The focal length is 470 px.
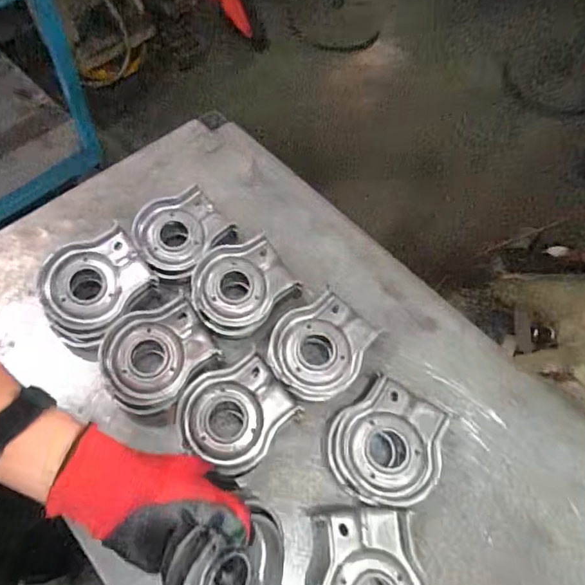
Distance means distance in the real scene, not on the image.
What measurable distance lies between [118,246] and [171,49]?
1.794 metres

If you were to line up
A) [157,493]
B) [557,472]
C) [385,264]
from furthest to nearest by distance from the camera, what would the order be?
1. [385,264]
2. [557,472]
3. [157,493]

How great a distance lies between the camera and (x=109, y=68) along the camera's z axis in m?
1.812

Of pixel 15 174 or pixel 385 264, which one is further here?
pixel 15 174

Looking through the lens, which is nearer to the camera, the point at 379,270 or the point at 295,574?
the point at 295,574

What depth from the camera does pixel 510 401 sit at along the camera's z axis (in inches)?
23.52

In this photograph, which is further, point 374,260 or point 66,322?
point 374,260

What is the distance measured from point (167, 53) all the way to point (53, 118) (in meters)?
0.773

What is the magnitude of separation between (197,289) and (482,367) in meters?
0.366

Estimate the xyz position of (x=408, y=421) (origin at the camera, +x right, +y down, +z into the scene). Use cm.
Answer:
(12.4, 13.8, 53.9)

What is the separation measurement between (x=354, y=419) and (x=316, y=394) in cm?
4.9

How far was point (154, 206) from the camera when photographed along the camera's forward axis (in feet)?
1.988

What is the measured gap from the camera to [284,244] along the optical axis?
668 millimetres

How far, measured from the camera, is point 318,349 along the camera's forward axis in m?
0.590

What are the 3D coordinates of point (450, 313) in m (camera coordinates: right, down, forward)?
(0.206, 0.025, 0.646)

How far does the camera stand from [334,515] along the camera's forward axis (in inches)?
19.12

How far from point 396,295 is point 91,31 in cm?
188.6

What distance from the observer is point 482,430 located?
0.579 metres

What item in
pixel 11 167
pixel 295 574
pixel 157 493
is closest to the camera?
pixel 157 493

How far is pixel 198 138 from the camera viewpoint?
73.7 centimetres

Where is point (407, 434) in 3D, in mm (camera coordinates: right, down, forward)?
(121, 150, 533)

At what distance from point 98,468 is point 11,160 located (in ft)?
4.805

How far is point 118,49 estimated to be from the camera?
1792 millimetres
